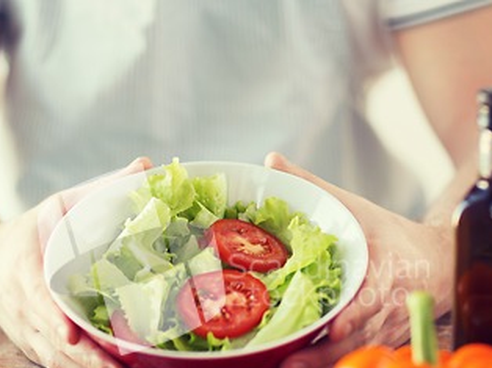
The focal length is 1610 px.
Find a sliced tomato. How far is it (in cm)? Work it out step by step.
Position in the image: (223, 303)
Endpoints: (177, 306), (268, 299)
Size in pixels = √((268 - 177)² + (306 - 299)²) = 91 px
Physical size ≈ 6.0 cm
Depth = focal length · physical size / size in pixels = 1610 · 6.0 / 91 = 106.2 cm
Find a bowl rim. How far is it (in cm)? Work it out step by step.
Position in the image: (209, 354)
Endpoints: (52, 295), (369, 263)
Size in pixels = √((369 - 52)² + (295 - 263)²) = 319 px
Physical size ≈ 20.2 cm
Depth = focal length · physical size / size in pixels = 1610 · 20.2 / 319 = 101.9 cm
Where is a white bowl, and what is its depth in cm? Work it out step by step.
Position in the image: (201, 365)
Endpoints: (50, 290), (367, 265)
Size in pixels = √((367 - 50)² + (290 - 265)²) = 318 px
Physical size ≈ 21.4 cm
Depth = focal length · physical size / size in pixels = 1610 · 21.4 / 318 = 108.3 cm
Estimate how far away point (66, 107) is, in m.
1.46
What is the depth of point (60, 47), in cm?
145.4
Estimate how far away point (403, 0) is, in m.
1.43
